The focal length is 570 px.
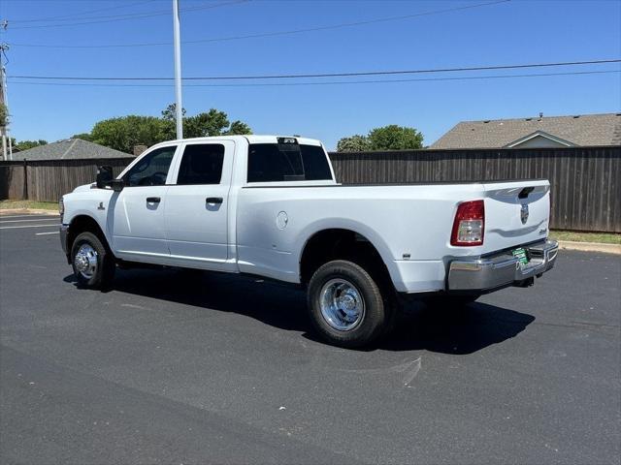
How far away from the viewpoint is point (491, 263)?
4641mm

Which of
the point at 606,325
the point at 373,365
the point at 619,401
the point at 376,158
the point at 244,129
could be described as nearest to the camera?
the point at 619,401

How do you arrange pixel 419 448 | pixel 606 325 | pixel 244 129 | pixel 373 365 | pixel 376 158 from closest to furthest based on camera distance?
pixel 419 448 < pixel 373 365 < pixel 606 325 < pixel 376 158 < pixel 244 129

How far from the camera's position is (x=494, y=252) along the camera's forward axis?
4848 millimetres

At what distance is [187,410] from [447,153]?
12.6 m

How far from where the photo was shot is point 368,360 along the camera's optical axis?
5027 millimetres

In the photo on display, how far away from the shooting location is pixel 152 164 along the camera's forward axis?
7.18m

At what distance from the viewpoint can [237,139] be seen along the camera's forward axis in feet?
21.2

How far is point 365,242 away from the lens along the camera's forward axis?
17.6ft

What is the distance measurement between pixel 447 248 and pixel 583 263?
674 cm

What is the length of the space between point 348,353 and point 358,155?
12184 millimetres

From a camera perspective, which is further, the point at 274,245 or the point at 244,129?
the point at 244,129

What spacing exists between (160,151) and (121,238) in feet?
4.06

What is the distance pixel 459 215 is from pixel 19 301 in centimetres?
563

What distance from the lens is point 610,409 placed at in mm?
4016

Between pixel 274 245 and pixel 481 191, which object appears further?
pixel 274 245

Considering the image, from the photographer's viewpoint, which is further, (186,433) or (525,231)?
(525,231)

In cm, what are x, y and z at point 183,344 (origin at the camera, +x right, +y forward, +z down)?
(-121, 550, 107)

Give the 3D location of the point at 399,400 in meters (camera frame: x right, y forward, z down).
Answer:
(0.64, 4.16, 1.22)

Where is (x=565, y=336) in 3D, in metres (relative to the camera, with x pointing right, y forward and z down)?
(2.54, 5.73, 1.04)

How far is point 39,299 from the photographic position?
737cm

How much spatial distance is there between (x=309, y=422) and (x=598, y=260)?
885cm

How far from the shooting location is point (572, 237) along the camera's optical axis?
1316cm
